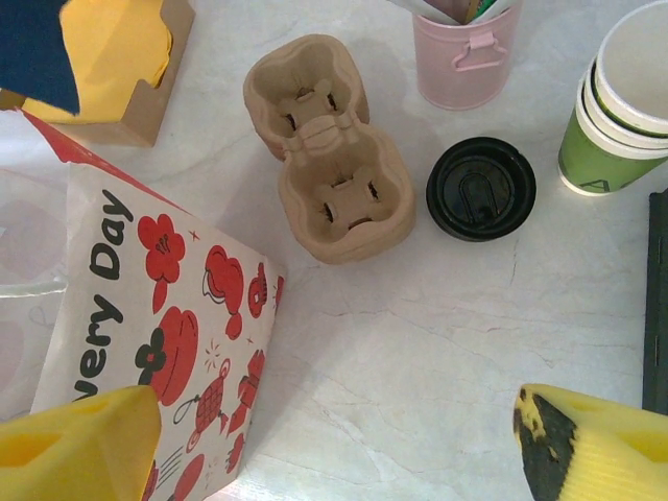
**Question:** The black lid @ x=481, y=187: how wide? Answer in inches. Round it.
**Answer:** 4in.

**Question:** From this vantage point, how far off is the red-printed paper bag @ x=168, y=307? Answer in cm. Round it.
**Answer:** 23cm.

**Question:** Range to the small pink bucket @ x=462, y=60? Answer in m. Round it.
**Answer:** 0.35m.

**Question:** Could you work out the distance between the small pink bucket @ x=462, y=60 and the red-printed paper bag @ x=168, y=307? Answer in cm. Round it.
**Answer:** 31cm.

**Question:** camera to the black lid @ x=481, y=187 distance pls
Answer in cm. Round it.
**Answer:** 37cm.

